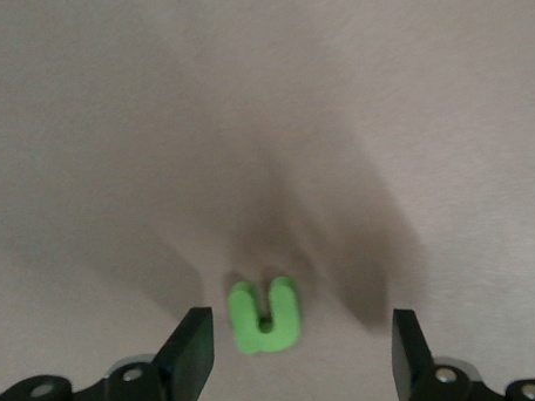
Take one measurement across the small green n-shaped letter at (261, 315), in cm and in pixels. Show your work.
Real size: about 2.3 cm
Opposite edges: (231, 319), (298, 311)
Apparent size = sqrt((298 - 231)^2 + (319 - 311)^2) = 67 px
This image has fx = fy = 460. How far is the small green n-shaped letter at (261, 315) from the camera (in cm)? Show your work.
Depth = focal length * real size / apparent size = 460 * 2.3 / 67 = 15.8 cm
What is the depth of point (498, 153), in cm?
15.2
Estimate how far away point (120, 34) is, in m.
0.145
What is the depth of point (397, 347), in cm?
14.3
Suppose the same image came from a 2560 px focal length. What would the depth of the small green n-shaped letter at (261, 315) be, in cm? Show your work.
Depth = focal length * real size / apparent size = 2560 * 2.3 / 67 = 87.9 cm
